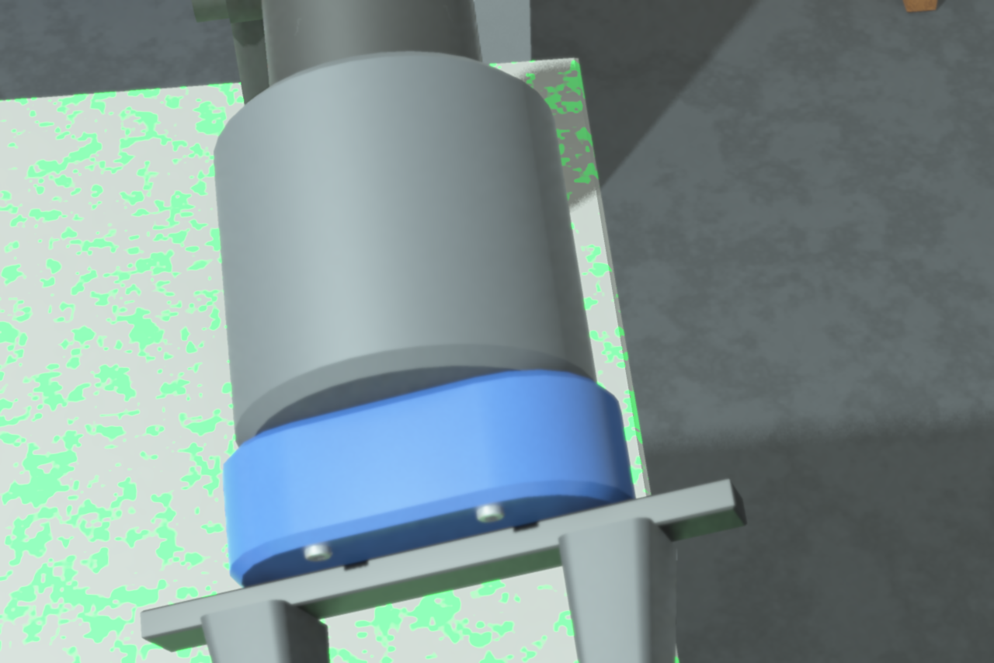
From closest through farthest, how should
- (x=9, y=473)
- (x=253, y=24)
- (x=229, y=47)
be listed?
1. (x=253, y=24)
2. (x=9, y=473)
3. (x=229, y=47)

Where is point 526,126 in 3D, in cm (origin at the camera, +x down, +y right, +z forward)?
(-4.1, 0.6, 38.9)

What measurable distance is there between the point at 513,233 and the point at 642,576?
70 millimetres

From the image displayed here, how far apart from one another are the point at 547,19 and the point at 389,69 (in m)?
1.759

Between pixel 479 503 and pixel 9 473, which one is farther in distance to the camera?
pixel 9 473

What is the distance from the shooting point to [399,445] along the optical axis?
0.361 m

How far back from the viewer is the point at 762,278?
184.7 centimetres

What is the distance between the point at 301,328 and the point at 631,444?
12.85 inches

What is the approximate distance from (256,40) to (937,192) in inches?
55.27

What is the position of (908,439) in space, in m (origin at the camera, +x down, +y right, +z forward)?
(0.095, 0.360, 1.712)

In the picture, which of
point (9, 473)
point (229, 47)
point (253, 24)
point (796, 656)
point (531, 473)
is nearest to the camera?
point (531, 473)

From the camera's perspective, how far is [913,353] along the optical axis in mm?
1779

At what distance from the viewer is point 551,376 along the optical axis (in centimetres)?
36.2

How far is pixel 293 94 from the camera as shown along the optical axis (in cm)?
38.1

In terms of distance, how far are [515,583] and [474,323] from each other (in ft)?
0.958

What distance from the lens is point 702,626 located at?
1.589 m

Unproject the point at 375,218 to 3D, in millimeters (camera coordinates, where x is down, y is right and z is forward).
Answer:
(-21, -23, 366)

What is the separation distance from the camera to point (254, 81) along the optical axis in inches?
24.55

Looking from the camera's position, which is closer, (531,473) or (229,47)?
(531,473)

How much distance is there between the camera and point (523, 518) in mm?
364

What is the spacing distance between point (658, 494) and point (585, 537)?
0.054ft

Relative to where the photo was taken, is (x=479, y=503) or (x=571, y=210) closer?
(x=479, y=503)

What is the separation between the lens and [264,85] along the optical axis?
0.622m
